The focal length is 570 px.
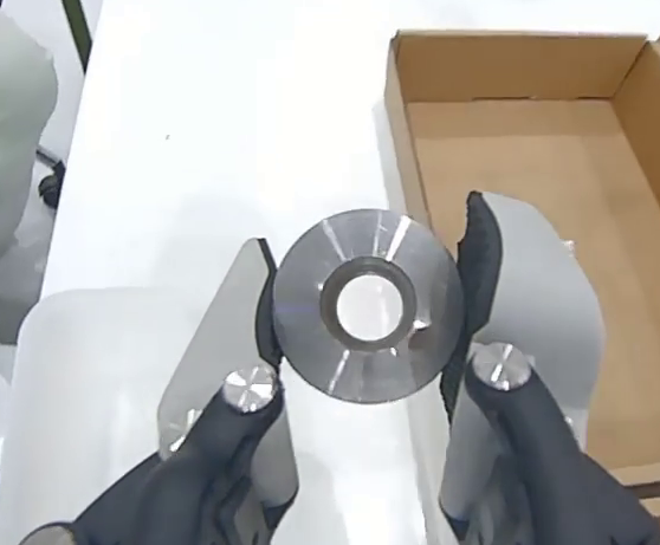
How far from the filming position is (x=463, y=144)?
1.445 feet

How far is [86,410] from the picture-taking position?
330 mm

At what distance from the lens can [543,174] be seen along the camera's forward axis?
16.86 inches

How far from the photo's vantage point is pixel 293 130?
446 mm

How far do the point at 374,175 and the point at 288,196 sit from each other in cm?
6.7

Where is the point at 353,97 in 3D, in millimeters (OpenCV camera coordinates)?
(15, -144, 465)

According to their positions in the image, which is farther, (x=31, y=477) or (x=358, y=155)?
(x=358, y=155)

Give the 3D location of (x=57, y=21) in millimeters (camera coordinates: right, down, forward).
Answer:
(-641, -583, 1342)

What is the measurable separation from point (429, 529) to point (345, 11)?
441 mm

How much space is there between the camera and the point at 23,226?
1.050 metres

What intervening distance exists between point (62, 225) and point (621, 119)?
44.4 cm

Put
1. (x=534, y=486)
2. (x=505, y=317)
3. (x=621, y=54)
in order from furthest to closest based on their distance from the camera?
1. (x=621, y=54)
2. (x=505, y=317)
3. (x=534, y=486)

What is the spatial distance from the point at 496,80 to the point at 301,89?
16.1 cm

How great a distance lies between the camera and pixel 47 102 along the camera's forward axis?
0.642m

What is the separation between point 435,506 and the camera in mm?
309

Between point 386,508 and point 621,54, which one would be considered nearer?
point 386,508

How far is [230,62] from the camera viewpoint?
479 millimetres
